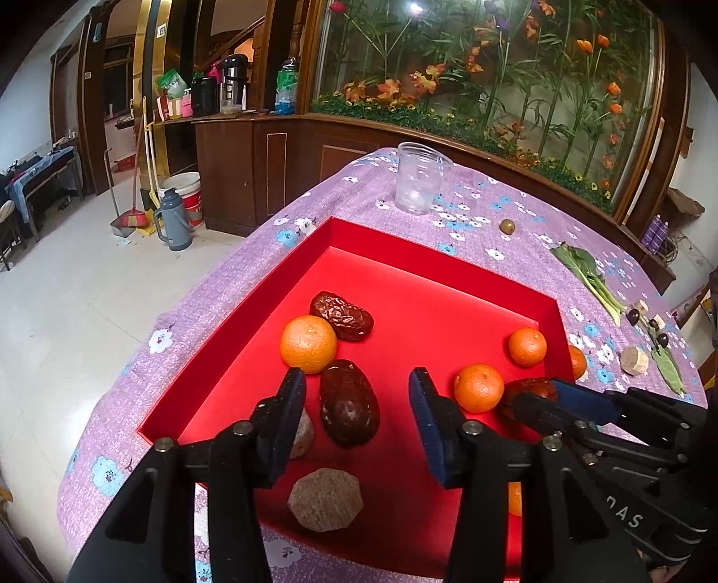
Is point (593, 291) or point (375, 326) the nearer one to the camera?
point (375, 326)

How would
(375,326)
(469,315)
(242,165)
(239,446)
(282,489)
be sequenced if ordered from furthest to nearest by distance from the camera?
(242,165), (469,315), (375,326), (282,489), (239,446)

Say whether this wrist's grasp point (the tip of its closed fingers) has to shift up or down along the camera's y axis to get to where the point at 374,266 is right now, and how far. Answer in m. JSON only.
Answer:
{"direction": "up", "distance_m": 0.068}

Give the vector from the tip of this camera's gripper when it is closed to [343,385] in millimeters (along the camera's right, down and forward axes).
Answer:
(-7, 8, 6)

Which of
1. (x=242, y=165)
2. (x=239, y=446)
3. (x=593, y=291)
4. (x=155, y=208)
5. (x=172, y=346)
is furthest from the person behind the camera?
(x=155, y=208)

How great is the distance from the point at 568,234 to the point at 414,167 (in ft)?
1.374

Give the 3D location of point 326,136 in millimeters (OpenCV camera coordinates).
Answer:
(-157, -812, 1170)

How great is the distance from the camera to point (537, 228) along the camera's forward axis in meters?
0.422

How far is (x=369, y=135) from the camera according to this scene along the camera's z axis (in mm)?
1121

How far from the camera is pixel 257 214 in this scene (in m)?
1.426

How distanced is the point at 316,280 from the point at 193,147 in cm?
200.4

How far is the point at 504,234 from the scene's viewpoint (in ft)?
1.219

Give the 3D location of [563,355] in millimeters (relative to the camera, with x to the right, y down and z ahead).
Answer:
(163, 42, 172)

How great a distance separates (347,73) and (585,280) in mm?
1347

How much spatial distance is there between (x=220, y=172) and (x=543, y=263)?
1.545m

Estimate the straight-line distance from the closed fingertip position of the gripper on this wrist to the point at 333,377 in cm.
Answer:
1.8

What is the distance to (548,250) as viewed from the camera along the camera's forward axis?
13.74 inches

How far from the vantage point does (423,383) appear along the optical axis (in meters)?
0.104

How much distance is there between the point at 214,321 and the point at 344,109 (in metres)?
1.330

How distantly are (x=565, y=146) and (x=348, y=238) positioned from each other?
1.440m

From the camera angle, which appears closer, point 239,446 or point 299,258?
point 239,446

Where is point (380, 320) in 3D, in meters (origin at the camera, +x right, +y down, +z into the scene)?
(0.017, 0.014, 0.208)

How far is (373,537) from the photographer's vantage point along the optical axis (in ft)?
0.329

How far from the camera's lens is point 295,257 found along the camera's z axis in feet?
0.682

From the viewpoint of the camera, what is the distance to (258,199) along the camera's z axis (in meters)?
1.369

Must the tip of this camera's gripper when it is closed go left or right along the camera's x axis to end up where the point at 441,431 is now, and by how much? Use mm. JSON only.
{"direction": "right", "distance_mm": 26}

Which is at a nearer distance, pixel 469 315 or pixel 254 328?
pixel 254 328
